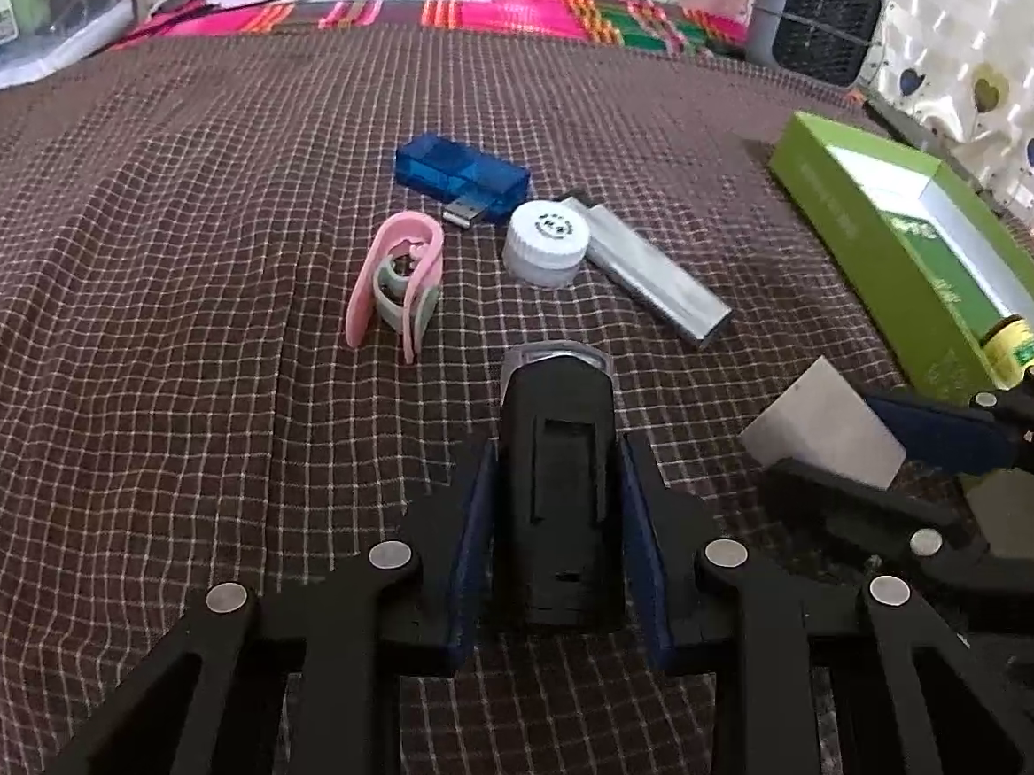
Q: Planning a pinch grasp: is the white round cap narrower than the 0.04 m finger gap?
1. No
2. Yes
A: 2. Yes
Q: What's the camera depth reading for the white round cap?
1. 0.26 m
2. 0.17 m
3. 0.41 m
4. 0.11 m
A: 2. 0.17 m
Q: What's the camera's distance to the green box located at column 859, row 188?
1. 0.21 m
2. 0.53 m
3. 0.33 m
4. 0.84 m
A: 1. 0.21 m
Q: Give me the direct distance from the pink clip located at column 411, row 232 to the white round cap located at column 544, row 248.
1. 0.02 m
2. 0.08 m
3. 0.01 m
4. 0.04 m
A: 4. 0.04 m
